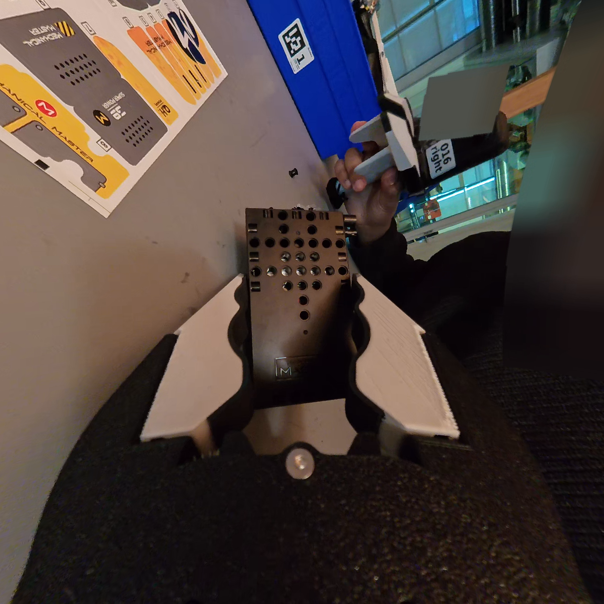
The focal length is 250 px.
1. Depth of the spot at (203, 188) from the viewer? A rough figure will do.
15 centimetres
2. So how far away from us is the spot at (367, 365) in this picture? A rough figure will do.
8 centimetres
3. camera to the spot at (376, 42) distance pls
A rough figure will do.
121 centimetres
4. Does the camera see the spot at (417, 220) at a greater distance than the spot at (47, 103)? (yes/no)
yes
5. Depth reading at the spot at (138, 317)? A rough figure will do.
10 centimetres
6. Depth to the spot at (72, 128), please. A rough figure will do.
10 centimetres
